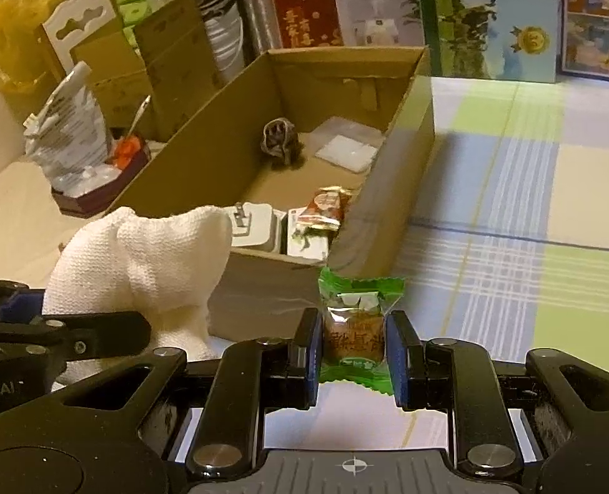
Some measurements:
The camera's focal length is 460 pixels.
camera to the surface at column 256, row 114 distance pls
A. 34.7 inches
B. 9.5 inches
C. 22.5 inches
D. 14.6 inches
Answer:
C.
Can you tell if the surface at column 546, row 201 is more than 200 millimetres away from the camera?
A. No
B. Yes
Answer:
B.
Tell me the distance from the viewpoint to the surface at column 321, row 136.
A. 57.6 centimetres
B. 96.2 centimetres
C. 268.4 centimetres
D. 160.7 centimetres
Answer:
A.
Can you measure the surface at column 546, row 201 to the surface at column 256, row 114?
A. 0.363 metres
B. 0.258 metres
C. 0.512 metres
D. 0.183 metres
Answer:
A.
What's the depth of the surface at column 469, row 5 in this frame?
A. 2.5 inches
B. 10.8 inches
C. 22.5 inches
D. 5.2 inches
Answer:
C.
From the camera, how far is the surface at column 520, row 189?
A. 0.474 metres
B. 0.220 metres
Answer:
A.
